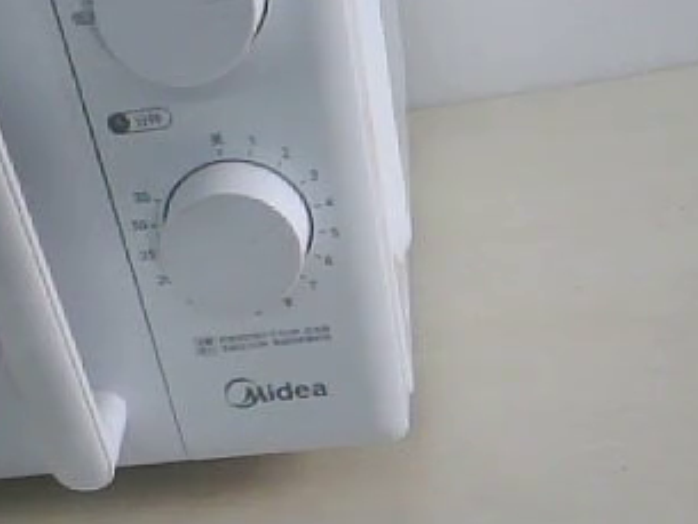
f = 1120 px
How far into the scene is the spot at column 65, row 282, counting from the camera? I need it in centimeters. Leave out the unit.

37

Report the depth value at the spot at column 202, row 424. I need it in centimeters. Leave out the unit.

39

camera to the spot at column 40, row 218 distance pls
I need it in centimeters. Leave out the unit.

35

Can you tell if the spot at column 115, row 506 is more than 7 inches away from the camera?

yes

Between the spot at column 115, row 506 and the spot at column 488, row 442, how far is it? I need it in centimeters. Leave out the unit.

14

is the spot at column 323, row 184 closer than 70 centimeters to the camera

yes

